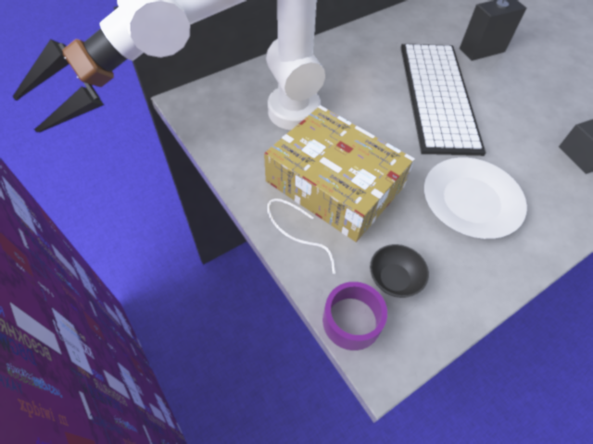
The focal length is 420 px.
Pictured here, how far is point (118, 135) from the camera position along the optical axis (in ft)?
6.408

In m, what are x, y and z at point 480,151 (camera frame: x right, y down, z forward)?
(0.372, -0.143, 0.859)

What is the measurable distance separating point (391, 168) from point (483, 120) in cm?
33.5

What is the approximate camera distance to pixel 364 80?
3.251ft

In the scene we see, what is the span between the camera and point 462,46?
105.2cm

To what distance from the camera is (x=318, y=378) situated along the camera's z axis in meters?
1.384

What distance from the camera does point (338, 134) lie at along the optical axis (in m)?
0.780

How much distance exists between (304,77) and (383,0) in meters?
0.513

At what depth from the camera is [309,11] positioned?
70.7 centimetres

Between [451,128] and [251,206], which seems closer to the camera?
[251,206]

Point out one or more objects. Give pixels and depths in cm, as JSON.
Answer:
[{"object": "bowl", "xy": [398, 270], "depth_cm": 71.6}, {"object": "box", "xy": [337, 171], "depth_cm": 73.1}, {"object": "keyboard", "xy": [440, 102], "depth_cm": 93.3}]

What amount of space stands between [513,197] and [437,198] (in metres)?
0.144

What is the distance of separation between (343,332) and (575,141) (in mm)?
631

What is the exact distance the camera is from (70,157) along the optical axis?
1.872 meters

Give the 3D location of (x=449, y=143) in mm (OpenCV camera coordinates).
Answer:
(312, -159, 864)

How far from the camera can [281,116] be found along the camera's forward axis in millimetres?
871

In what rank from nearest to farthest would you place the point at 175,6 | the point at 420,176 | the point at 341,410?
the point at 175,6 → the point at 420,176 → the point at 341,410

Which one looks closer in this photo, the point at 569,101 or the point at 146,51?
the point at 146,51
